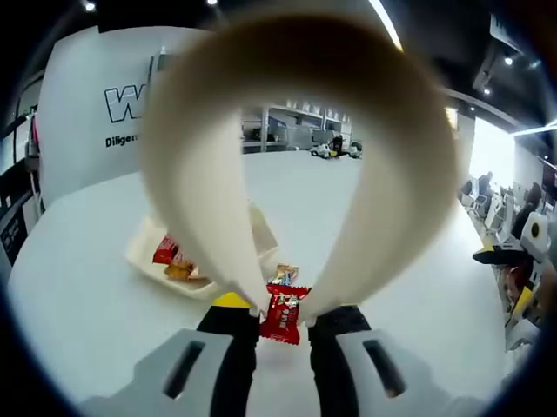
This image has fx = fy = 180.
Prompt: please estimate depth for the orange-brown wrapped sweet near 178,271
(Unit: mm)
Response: 169 mm

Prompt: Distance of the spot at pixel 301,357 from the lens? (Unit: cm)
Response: 12.0 cm

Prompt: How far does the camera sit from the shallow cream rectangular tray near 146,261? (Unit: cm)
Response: 17.7 cm

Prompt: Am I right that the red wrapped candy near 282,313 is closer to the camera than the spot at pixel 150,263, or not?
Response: Yes

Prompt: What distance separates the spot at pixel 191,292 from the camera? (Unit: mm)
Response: 136 mm

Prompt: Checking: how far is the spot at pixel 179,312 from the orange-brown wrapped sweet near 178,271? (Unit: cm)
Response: 4.6 cm

